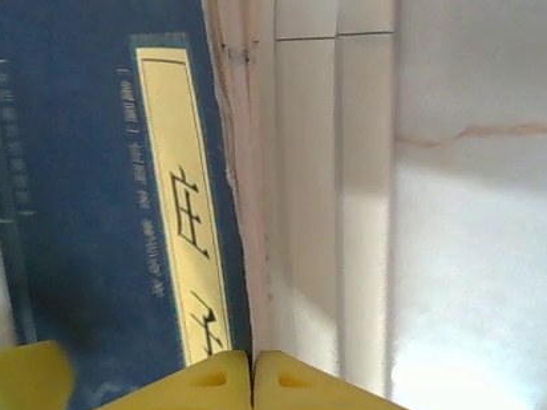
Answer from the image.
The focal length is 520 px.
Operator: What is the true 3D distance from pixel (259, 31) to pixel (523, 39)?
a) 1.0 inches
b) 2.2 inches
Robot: b) 2.2 inches
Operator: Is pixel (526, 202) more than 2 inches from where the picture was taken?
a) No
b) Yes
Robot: b) Yes
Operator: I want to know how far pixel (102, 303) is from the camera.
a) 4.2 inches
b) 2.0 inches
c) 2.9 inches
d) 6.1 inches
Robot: d) 6.1 inches
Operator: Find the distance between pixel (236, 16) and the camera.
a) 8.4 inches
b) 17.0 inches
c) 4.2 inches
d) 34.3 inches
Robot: c) 4.2 inches
